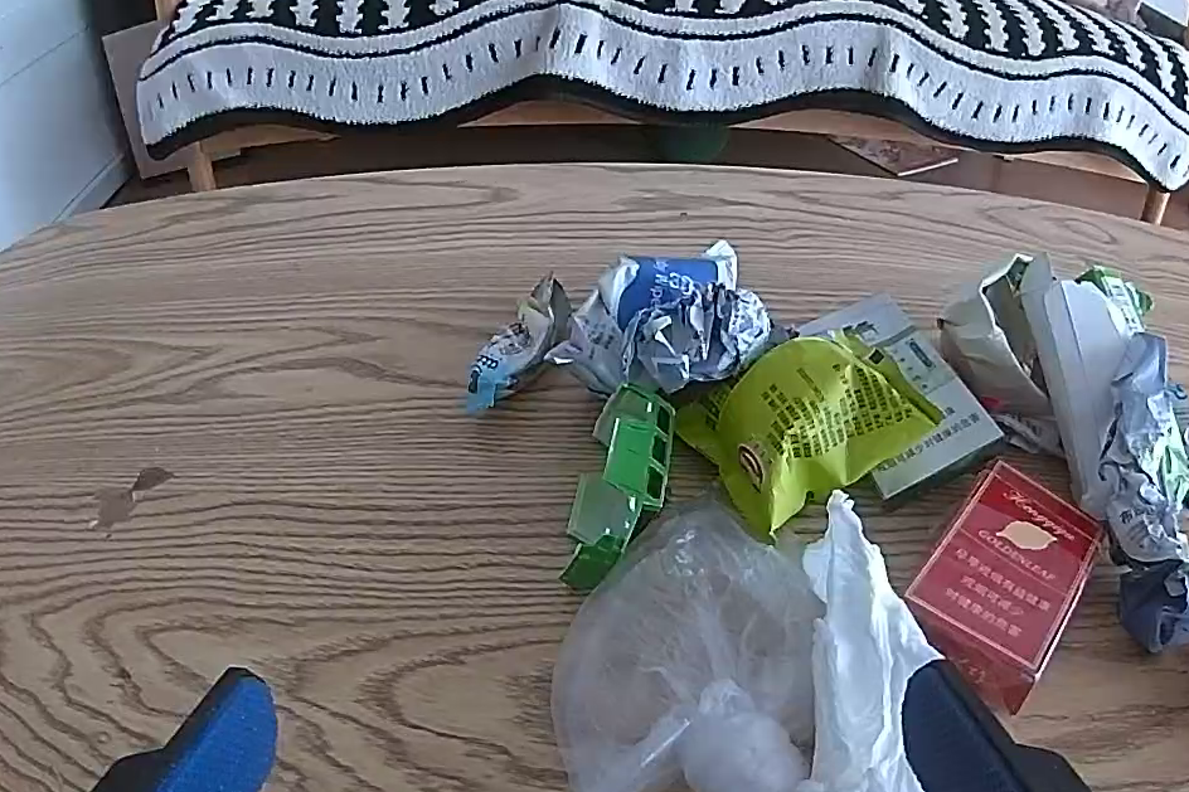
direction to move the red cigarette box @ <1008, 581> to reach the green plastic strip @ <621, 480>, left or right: left
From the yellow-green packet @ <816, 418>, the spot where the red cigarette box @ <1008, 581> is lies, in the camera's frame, 62 mm right, 55 mm down and 29 mm back.
